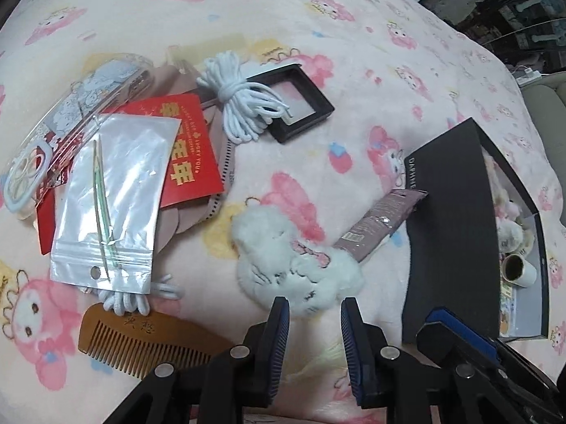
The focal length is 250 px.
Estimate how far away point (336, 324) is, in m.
0.196
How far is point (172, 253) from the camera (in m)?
0.150
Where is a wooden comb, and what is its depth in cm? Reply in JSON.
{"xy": [135, 342], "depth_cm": 11.7}
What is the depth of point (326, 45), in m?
0.258
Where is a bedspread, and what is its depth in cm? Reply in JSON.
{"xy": [400, 78], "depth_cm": 30.9}
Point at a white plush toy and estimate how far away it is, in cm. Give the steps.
Pixel: (279, 263)
Edge pixels: (263, 306), (305, 240)
Span in pixels = √((305 − 263)² + (306 − 240)²) = 78 px
Physical span ≈ 5.3 cm
Depth = focal length × physical span ÷ span in pixels = 250 × 5.3 ÷ 78 = 17.0 cm
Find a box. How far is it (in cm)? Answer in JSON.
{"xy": [452, 230], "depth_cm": 21.9}
